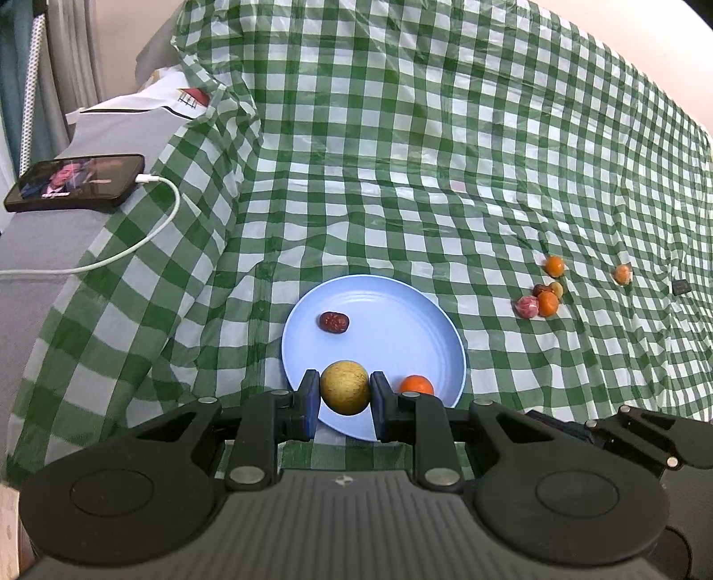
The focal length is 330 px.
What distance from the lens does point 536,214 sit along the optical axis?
0.582 metres

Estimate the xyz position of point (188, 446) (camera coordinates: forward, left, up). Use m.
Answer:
(0.066, 0.037, -0.035)

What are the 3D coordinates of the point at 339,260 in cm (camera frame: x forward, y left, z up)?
(43.8, 0.9, 4.9)

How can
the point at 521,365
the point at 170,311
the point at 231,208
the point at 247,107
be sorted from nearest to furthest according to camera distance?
the point at 170,311 < the point at 521,365 < the point at 231,208 < the point at 247,107

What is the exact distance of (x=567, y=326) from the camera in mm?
419

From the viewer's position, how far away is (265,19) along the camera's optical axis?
41.5 centimetres

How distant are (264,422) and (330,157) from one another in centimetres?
57.2

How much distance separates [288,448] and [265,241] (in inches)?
10.70

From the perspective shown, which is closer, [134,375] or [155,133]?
[134,375]

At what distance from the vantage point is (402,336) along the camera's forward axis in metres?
0.374

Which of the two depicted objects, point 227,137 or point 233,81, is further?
point 233,81

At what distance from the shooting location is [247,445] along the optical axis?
7.0cm

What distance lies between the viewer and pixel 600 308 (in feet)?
1.498

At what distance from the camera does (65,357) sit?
16.2 cm

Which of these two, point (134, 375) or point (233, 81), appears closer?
point (134, 375)

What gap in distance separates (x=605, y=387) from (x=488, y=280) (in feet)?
0.814

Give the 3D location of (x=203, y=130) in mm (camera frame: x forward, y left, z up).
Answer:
(361, 185, 216)

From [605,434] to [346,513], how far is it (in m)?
0.175

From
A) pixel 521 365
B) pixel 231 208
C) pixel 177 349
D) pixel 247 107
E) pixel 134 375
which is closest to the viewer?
pixel 134 375

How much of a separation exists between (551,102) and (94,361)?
0.861m

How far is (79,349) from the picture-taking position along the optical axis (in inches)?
6.84

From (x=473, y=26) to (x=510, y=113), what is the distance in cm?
20.4

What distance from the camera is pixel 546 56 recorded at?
0.467 meters
